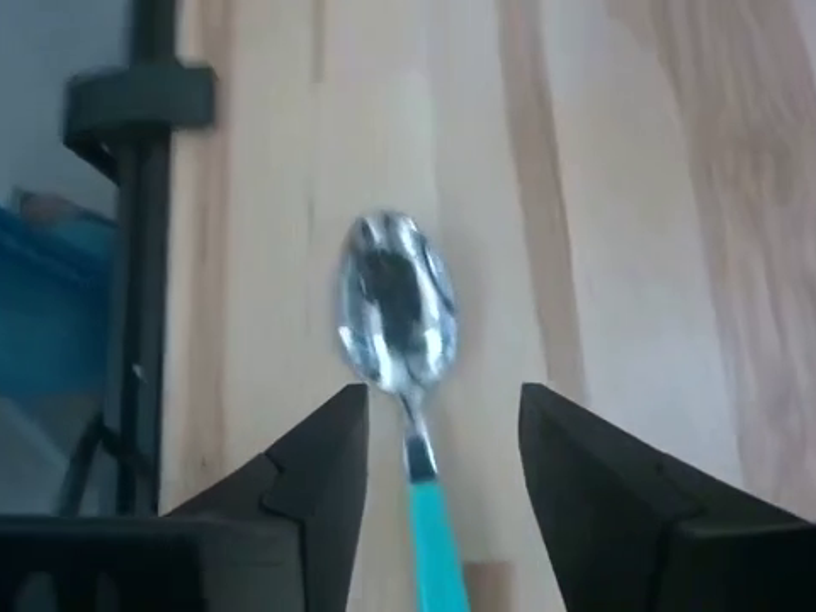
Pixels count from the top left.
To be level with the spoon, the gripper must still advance 7 centimeters.
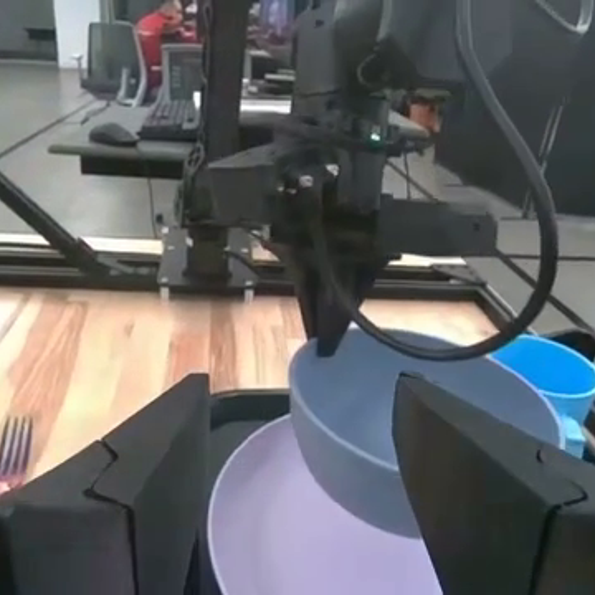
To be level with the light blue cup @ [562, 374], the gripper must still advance 30 centimeters.
